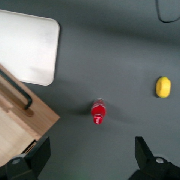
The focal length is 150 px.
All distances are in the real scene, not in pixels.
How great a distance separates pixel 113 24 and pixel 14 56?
0.433 m

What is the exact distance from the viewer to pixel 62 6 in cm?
57.6

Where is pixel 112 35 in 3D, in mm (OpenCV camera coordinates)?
(94, -221, 579)

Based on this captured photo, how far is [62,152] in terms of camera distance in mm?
689

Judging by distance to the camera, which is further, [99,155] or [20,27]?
[99,155]

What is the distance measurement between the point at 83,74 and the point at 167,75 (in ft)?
1.160

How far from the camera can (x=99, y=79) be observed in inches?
24.19

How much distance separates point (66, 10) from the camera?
0.577 metres

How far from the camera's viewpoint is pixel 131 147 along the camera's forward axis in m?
0.656

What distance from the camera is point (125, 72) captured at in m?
0.600

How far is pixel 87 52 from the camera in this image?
0.599 metres

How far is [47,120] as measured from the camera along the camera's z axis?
1.366 feet

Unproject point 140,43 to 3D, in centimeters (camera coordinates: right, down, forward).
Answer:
(20.4, -18.9, 57.5)

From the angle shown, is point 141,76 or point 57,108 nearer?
point 141,76

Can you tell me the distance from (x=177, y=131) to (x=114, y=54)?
44.9 centimetres

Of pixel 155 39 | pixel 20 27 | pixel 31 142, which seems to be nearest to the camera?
pixel 31 142

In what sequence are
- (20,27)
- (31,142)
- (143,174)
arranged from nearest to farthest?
(143,174)
(31,142)
(20,27)

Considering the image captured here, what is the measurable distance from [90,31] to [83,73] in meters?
0.174

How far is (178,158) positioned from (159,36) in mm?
565

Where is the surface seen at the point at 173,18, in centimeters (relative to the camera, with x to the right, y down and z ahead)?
(33.3, -28.5, 54.8)

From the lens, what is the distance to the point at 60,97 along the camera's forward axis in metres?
0.642

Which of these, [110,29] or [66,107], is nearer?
[110,29]

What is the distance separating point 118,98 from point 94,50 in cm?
22.7
